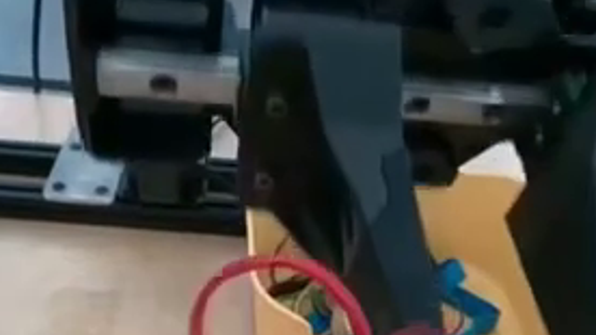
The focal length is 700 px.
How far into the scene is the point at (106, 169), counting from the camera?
Its depth is about 21.1 in.
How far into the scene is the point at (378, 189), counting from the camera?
Its depth is about 5.6 in.
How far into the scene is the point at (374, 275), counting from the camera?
Its depth is about 5.4 in.
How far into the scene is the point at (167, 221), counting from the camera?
Its depth is about 20.3 in.
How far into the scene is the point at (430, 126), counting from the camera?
Its depth is about 7.2 in.
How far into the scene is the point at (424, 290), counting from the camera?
Its depth is about 5.2 in.
